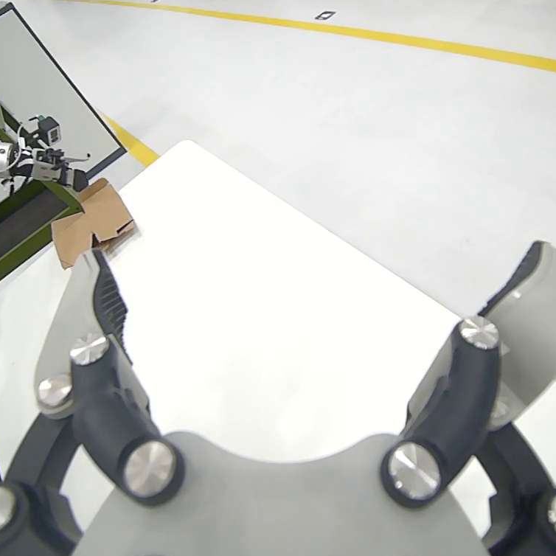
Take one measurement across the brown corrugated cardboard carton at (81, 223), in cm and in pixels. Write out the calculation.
Physical size ~ 16.2 cm
Opposite edges: (54, 240), (122, 200)
Size in pixels = sqrt((122 - 54)**2 + (240 - 200)**2) = 79 px
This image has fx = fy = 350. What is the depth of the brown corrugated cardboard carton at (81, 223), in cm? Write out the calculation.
Distance from the camera = focal length * physical size / size in pixels = 350 * 16.2 / 79 = 71.8 cm
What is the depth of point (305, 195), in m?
1.50
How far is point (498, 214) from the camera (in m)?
1.19
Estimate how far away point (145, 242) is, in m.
0.66
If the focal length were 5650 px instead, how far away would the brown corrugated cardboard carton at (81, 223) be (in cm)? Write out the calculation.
Distance from the camera = focal length * physical size / size in pixels = 5650 * 16.2 / 79 = 1158.6 cm
